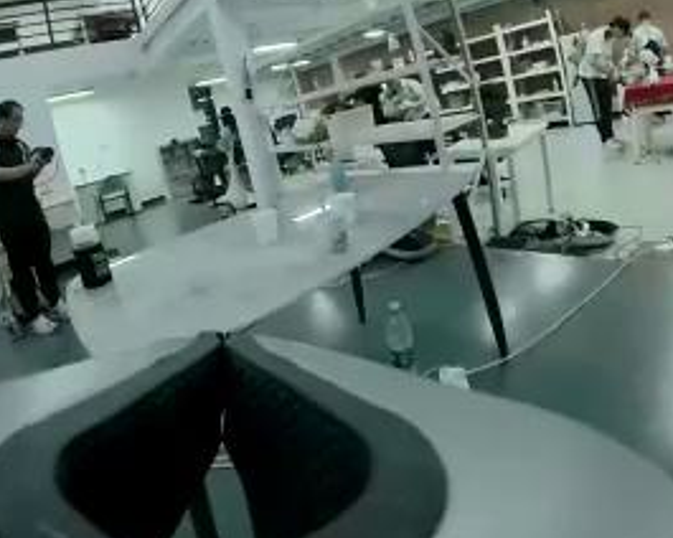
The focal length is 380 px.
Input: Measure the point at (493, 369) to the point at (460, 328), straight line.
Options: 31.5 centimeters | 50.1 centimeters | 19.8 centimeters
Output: 31.5 centimeters
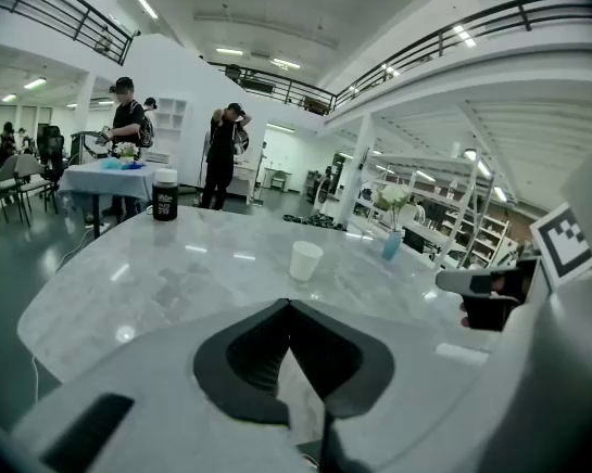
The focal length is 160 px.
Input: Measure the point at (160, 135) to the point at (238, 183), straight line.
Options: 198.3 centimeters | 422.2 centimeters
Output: 198.3 centimeters
